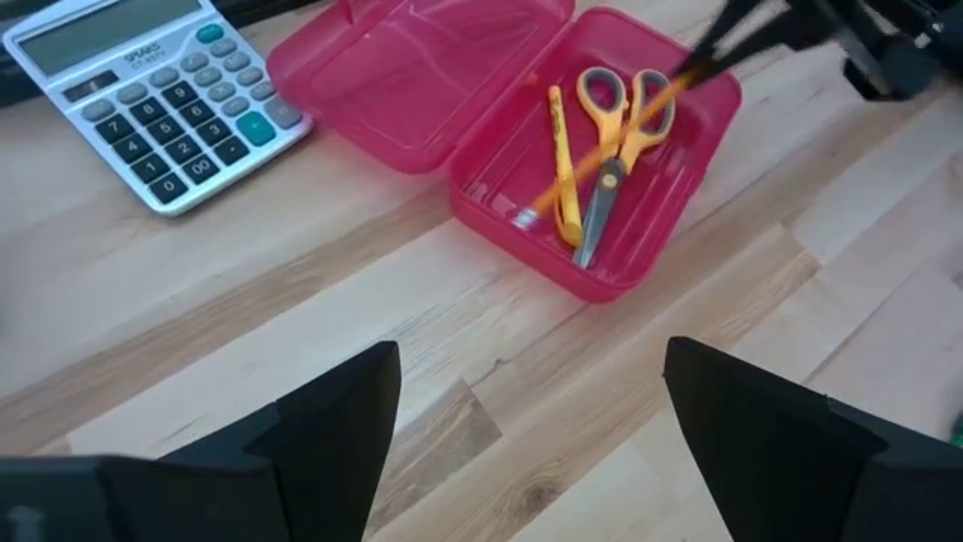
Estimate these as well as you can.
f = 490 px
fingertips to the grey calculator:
0.34 m
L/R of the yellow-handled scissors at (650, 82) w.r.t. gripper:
right
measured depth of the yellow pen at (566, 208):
0.32 m
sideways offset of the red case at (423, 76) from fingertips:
left: 0.06 m
